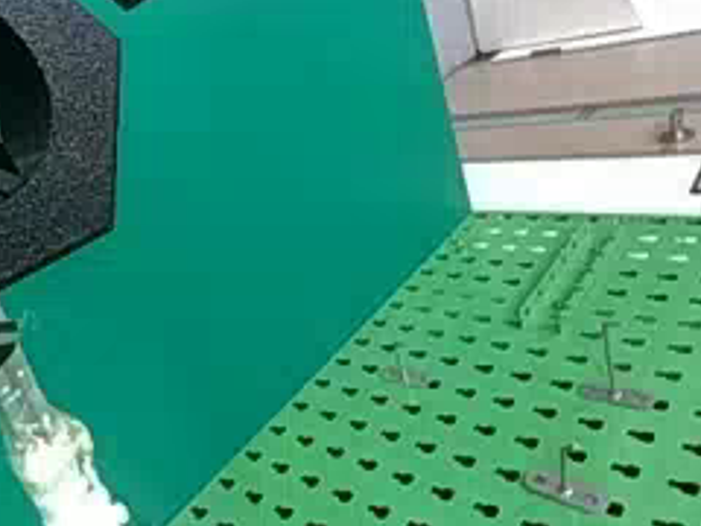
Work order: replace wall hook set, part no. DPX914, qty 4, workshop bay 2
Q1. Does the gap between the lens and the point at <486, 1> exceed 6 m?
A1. no

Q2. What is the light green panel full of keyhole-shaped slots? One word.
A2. Pegboard

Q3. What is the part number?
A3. The part number is DPX914.

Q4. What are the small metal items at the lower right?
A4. They are metal hooks on small mounting plates.

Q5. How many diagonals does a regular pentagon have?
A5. A regular pentagon has five diagonals.

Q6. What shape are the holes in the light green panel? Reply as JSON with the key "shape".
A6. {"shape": "keyhole"}

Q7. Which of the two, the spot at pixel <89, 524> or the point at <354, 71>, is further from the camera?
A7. point at <354, 71>

